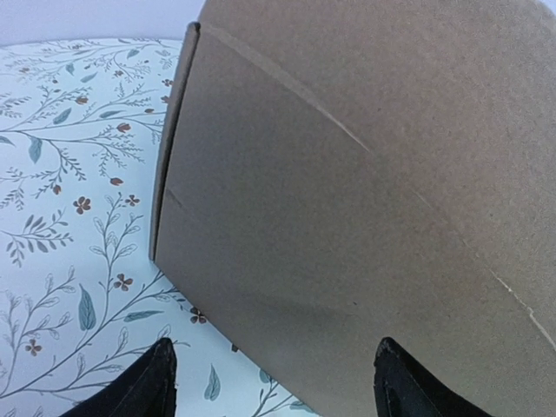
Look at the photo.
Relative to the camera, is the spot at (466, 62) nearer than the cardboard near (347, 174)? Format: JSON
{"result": true}
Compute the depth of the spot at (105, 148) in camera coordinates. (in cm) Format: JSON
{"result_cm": 25.9}
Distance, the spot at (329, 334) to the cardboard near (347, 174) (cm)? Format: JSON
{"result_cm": 8.8}
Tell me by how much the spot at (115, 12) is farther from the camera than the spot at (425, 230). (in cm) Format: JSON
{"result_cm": 25.0}
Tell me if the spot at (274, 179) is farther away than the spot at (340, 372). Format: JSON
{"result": false}
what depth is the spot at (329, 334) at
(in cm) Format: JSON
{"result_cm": 14.4}
